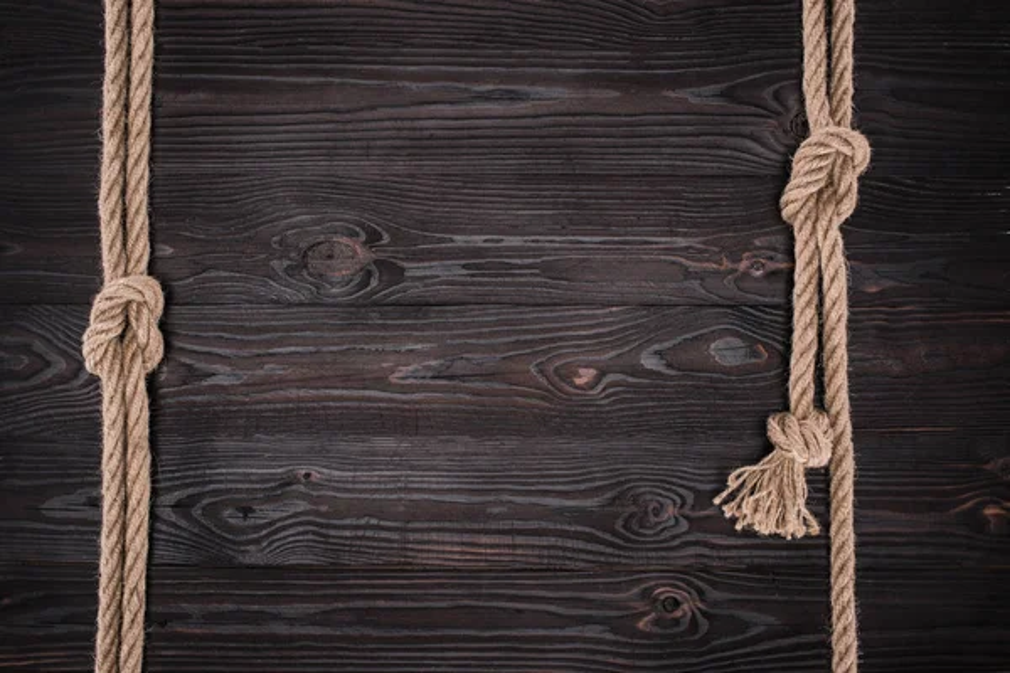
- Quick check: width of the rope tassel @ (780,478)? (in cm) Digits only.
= 3.7
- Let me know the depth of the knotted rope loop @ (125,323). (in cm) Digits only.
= 36.3
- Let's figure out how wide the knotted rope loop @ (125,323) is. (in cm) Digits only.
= 3.2
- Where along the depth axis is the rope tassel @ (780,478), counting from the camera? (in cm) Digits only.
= 36.0
